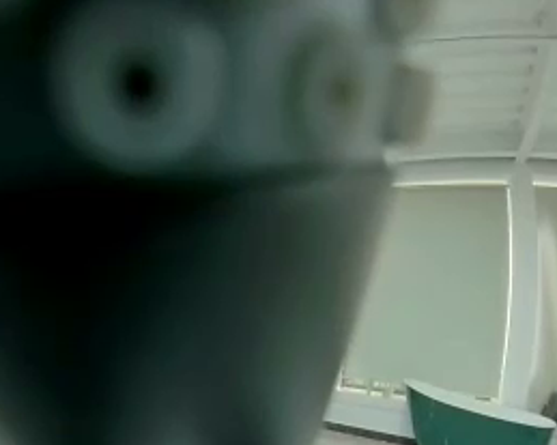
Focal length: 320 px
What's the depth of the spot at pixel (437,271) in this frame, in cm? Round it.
It's 334cm away.
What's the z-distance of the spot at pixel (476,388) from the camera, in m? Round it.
I'd estimate 2.82m.
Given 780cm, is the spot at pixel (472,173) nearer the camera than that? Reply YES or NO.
YES
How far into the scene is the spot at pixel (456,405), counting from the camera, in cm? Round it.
I'd estimate 216cm.
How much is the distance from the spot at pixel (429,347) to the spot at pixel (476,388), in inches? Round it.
Estimated: 25in.
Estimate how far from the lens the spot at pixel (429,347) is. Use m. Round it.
I'd say 3.13m.
